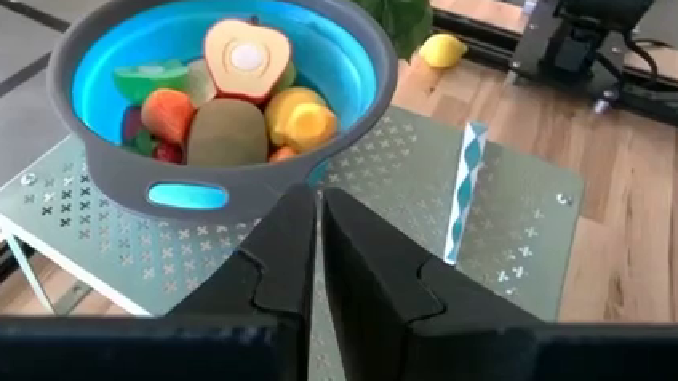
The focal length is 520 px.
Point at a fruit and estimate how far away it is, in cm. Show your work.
Pixel: (165, 114)
Edge pixels: (142, 105), (191, 122)
Apparent size = √((191 - 142)² + (122 - 105)²) = 52 px
Physical size ≈ 3.0 cm
Distance from the camera = focal length × physical size / apparent size = 520 × 3.0 / 52 = 30.0 cm
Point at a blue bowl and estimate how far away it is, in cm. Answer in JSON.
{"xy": [147, 28], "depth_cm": 35.6}
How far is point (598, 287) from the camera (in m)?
0.450
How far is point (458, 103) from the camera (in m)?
0.631
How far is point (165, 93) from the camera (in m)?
0.307
